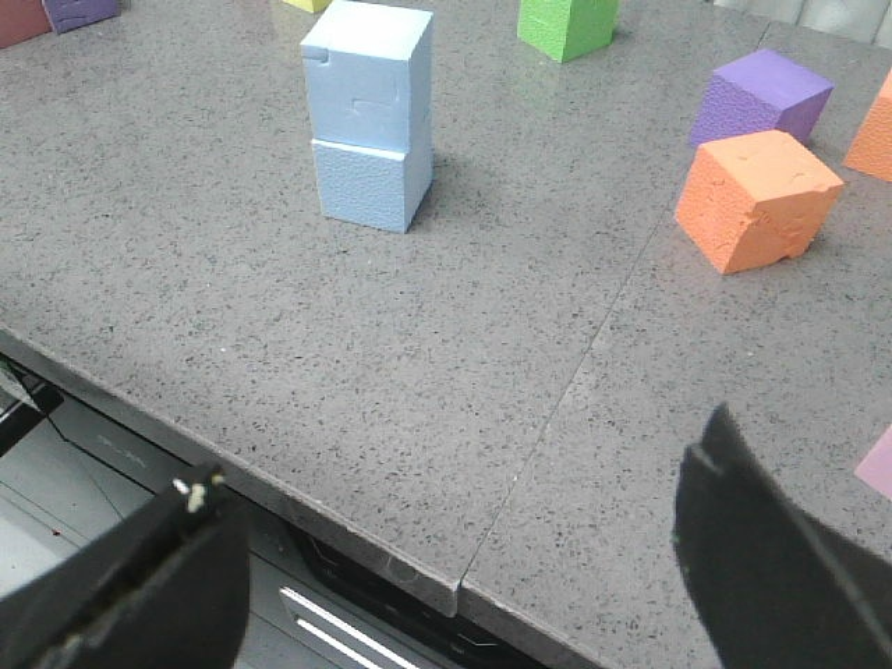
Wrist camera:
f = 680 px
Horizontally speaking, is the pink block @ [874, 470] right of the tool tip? Yes
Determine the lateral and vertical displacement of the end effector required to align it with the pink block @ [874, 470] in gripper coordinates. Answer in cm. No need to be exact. Right: 21 centimeters, down: 12 centimeters.
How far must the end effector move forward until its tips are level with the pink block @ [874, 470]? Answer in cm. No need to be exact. About 19 centimeters.
